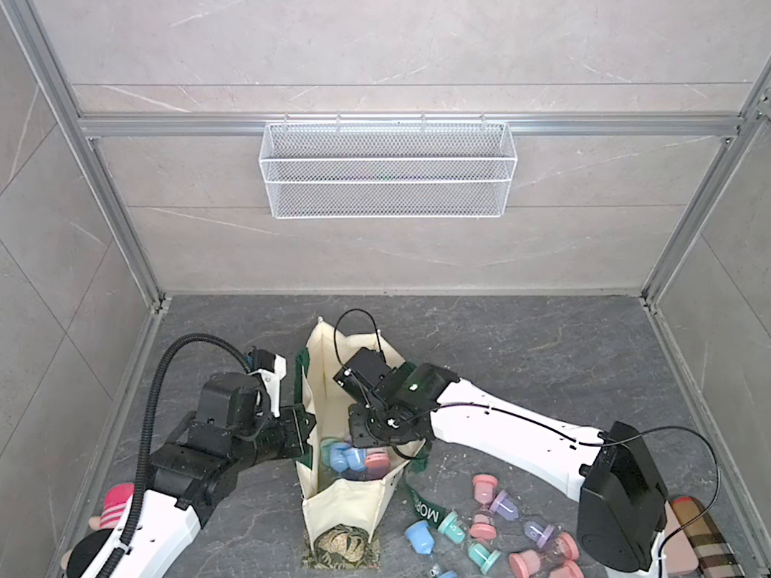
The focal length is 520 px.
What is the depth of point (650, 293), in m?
1.253
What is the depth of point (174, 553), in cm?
50.1
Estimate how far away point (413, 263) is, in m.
1.210
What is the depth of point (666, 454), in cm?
98.2
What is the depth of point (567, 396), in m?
1.053
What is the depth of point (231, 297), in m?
1.232
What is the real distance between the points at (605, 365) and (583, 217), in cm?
31.8
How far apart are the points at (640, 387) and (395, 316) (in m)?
0.536
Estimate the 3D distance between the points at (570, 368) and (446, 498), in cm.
40.9
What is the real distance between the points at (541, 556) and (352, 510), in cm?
31.9
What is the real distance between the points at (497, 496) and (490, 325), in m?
0.421
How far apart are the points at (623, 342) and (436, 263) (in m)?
0.449
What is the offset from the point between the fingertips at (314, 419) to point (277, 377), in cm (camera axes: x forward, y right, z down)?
-7.7, -4.0, -6.9
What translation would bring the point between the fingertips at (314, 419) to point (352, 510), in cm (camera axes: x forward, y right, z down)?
-1.9, 5.8, 13.0
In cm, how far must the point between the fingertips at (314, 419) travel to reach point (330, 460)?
15.0
